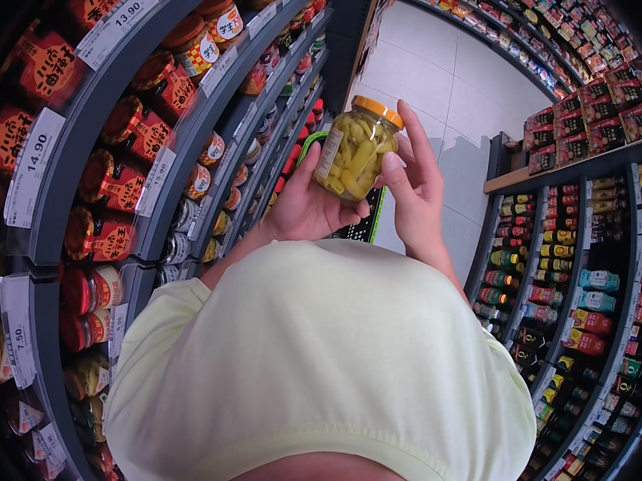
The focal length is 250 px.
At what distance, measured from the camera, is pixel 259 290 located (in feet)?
0.61

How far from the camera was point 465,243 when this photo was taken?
151.4 cm

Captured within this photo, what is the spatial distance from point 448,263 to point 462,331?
10.1cm

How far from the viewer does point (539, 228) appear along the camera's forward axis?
963mm

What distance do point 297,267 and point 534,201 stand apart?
162.8cm

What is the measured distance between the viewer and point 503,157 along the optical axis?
141.0cm

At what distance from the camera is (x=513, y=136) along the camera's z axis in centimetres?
167.3

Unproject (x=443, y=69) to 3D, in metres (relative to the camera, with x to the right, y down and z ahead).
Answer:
(1.093, -1.542, 1.607)

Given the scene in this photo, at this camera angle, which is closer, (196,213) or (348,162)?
(348,162)

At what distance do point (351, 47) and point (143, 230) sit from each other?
1.02 m

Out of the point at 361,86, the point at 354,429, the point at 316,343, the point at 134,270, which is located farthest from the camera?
the point at 361,86

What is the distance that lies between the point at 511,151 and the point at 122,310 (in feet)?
7.25

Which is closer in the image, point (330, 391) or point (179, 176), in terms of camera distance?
point (330, 391)

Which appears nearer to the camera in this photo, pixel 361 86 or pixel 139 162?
pixel 139 162

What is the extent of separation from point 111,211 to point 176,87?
7.28 inches

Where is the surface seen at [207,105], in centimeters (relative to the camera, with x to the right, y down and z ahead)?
(-17.7, -21.1, 31.0)

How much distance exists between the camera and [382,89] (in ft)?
4.86

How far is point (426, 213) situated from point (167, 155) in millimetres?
332

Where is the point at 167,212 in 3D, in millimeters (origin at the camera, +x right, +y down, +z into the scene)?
(-227, -43, 310)

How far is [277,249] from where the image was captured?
0.22 m

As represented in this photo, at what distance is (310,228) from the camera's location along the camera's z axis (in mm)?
286

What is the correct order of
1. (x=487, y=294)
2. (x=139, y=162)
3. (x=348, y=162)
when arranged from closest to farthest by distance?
(x=348, y=162) < (x=139, y=162) < (x=487, y=294)

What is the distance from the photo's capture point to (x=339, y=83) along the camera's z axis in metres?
1.22
